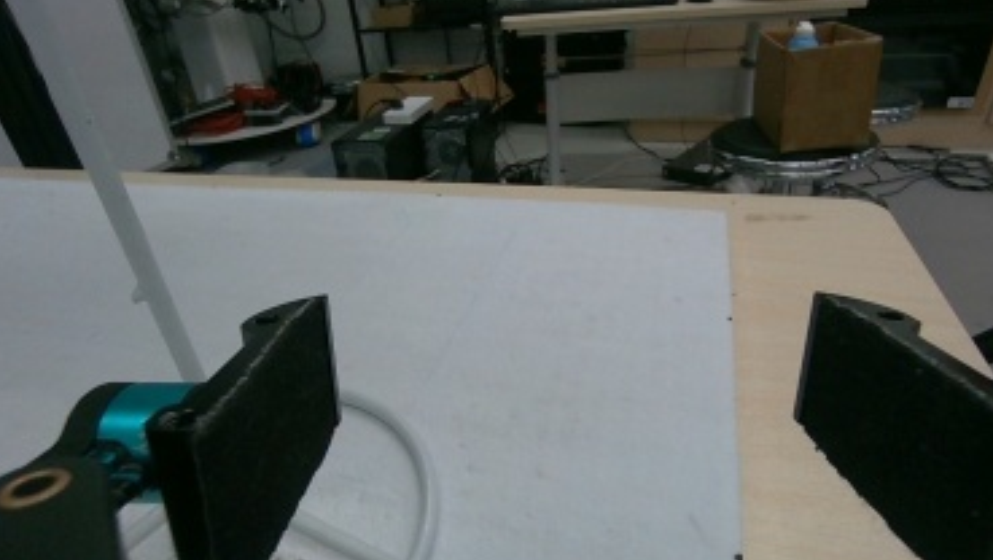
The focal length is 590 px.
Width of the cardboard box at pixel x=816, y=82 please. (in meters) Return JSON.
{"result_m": 0.230}
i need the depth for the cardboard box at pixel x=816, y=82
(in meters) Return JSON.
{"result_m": 1.003}
